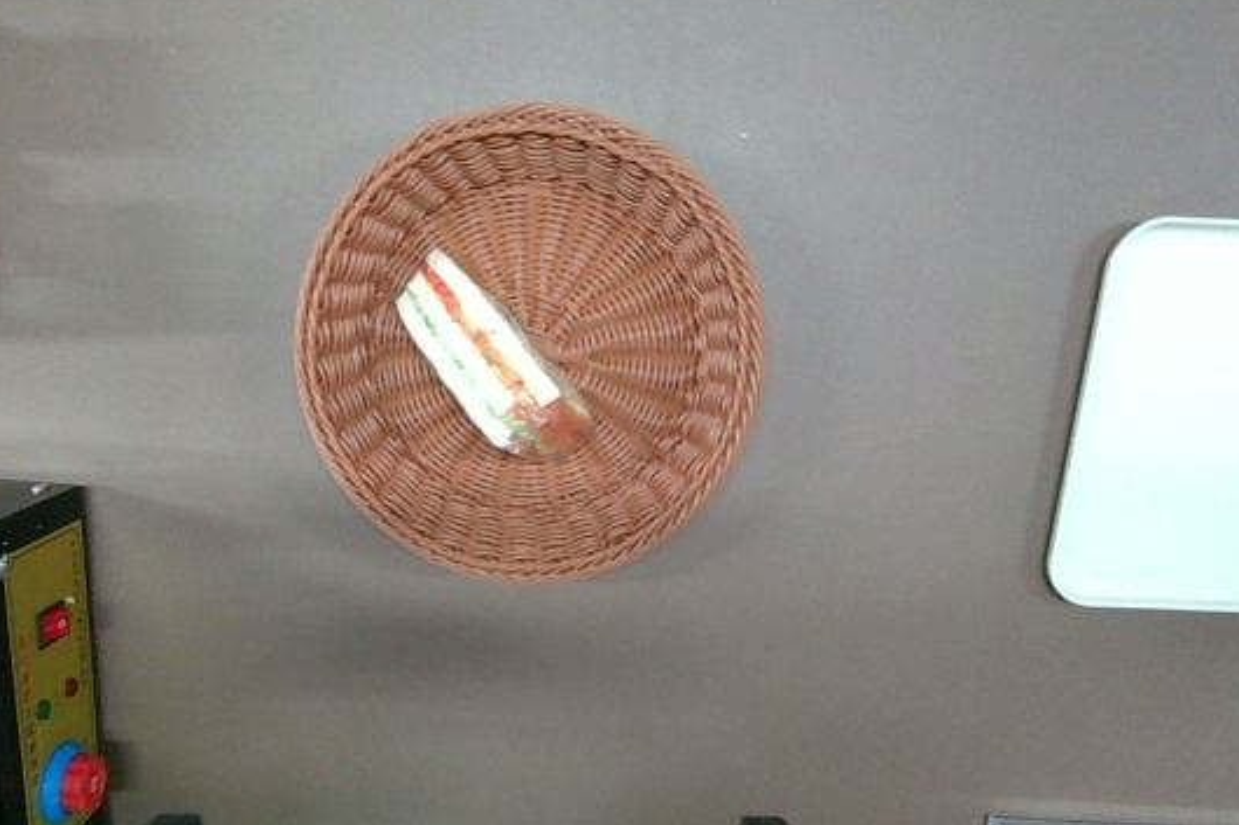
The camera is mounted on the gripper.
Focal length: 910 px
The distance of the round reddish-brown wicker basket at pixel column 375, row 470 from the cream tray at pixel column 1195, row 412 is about 56.2cm.
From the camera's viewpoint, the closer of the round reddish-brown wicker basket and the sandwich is the sandwich.
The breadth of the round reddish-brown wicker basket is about 29.2cm.
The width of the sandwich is 5.3cm.
